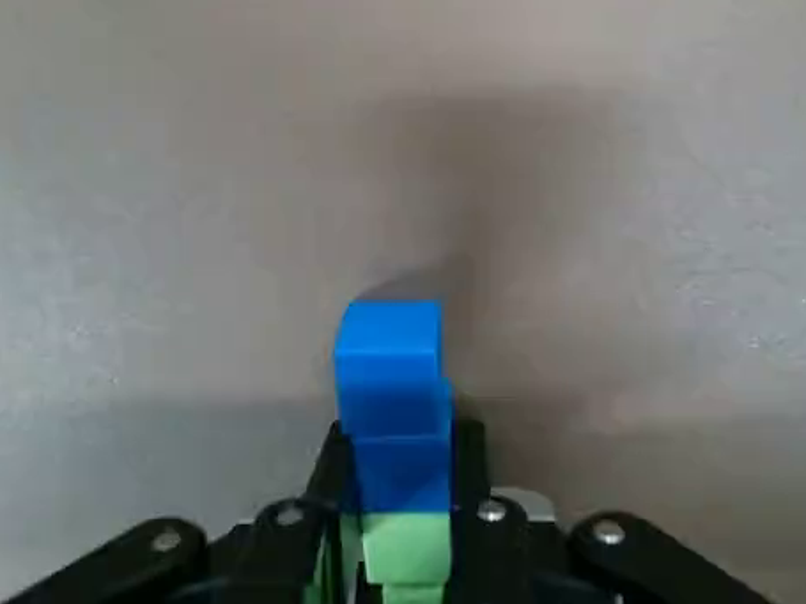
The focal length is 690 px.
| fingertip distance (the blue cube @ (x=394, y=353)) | 48mm. |
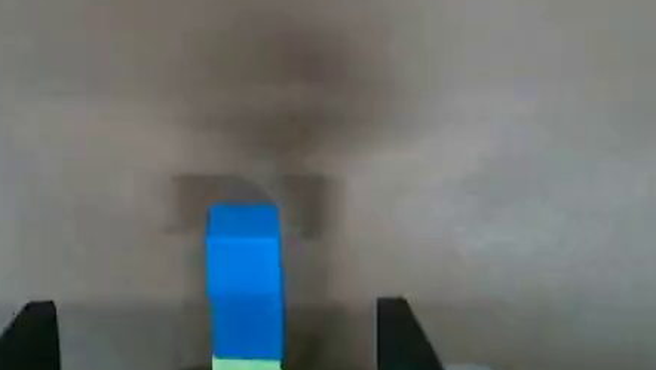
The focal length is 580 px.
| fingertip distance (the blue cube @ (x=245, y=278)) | 26mm. |
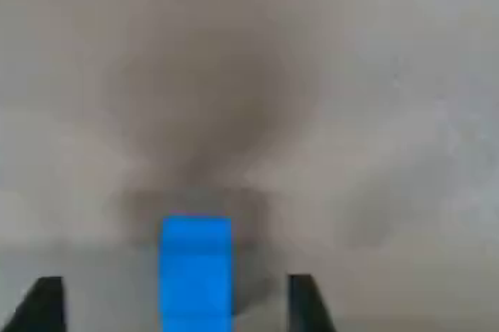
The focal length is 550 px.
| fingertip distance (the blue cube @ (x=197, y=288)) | 20mm. |
